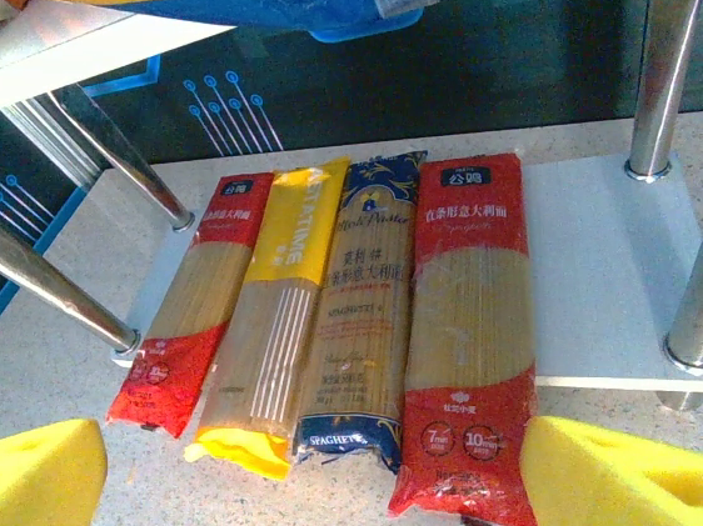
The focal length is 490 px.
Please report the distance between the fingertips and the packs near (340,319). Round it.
28 centimetres
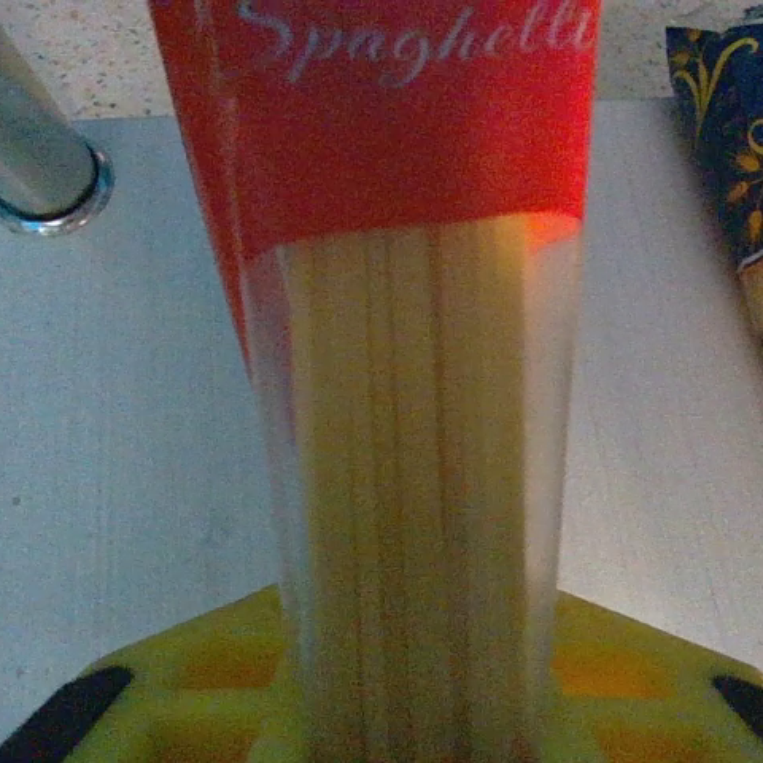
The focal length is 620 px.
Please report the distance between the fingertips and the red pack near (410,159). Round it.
7 centimetres
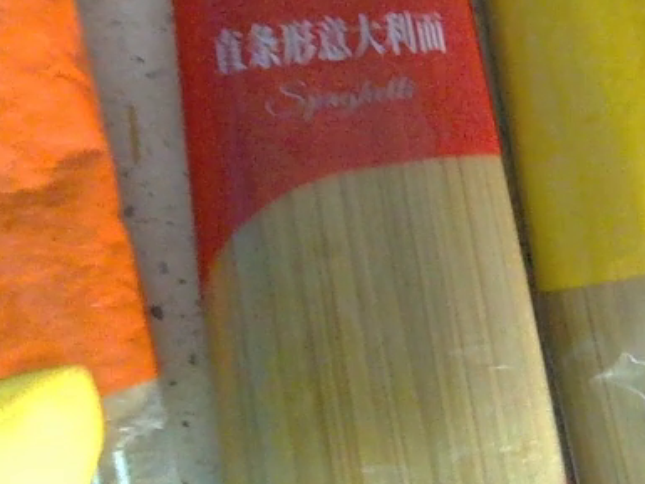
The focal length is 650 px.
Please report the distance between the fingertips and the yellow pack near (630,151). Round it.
11 centimetres
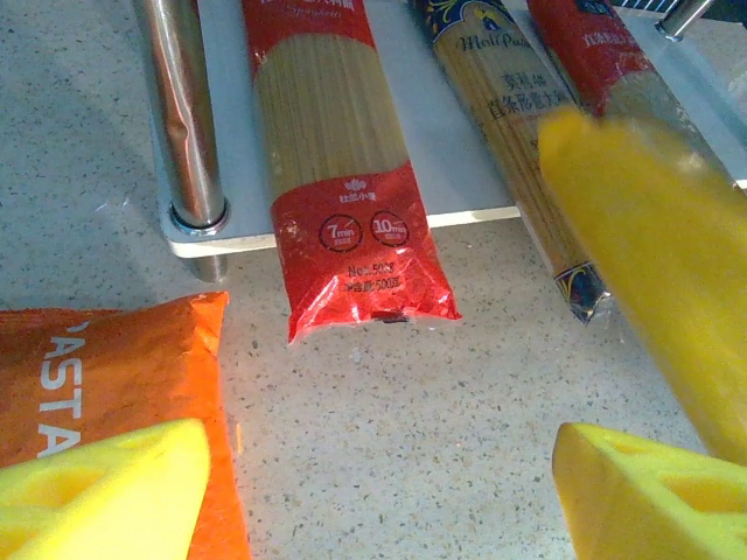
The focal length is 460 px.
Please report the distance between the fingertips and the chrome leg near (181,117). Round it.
14 centimetres
